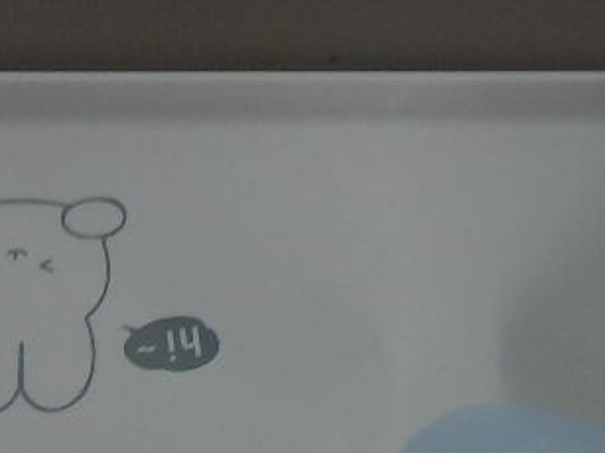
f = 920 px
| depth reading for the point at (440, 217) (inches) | 11 |
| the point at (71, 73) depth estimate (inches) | 10 |
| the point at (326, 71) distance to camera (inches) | 11 |
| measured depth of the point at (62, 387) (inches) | 10 |
